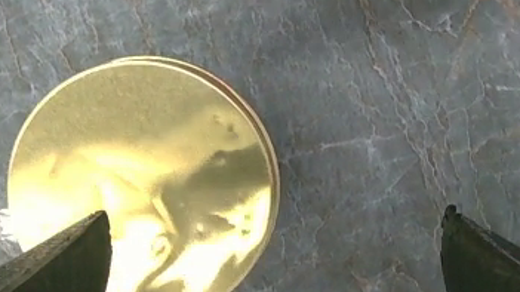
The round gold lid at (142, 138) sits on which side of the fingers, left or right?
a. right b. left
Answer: b
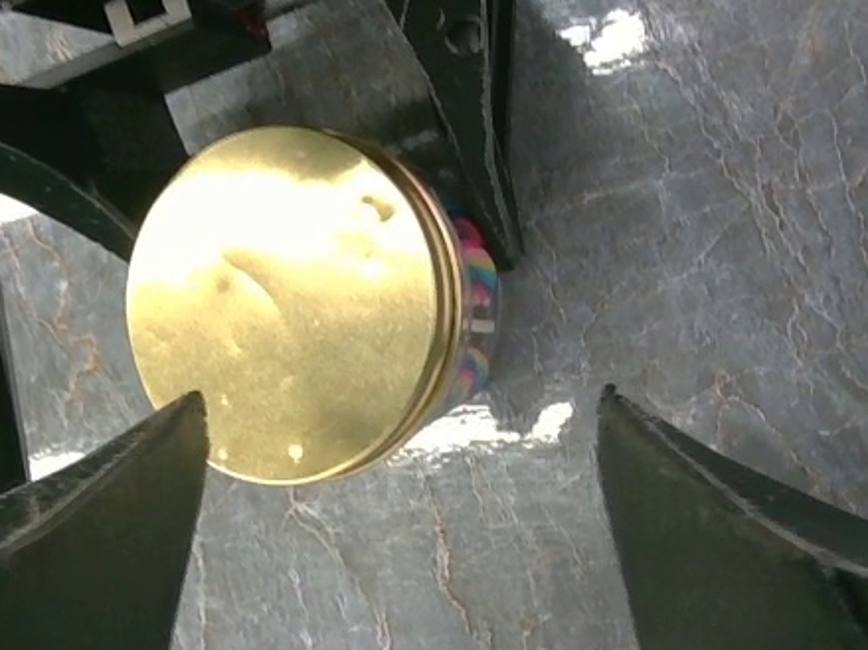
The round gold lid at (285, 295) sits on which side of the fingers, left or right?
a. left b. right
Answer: a
